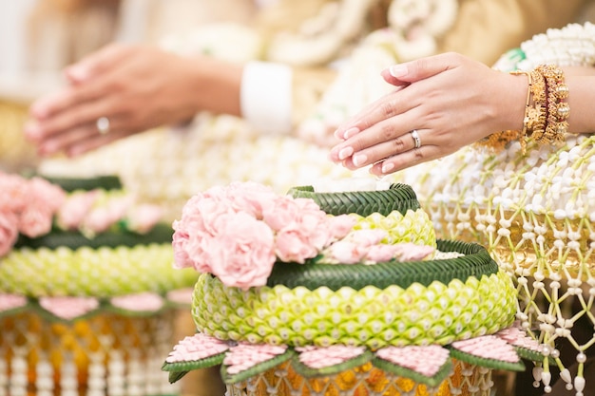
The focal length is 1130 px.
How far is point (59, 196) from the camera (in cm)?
123.7
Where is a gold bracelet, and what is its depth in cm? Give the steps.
Pixel: (554, 104)
Edges: (553, 65), (555, 142)
Span in the image = sqrt((555 - 553)**2 + (142 - 65)**2) = 77 px
Physical span ~ 6.3 cm
Depth = focal length * physical span / span in the image = 1130 * 6.3 / 77 = 92.5 cm
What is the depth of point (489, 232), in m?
0.950
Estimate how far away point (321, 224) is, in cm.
82.5
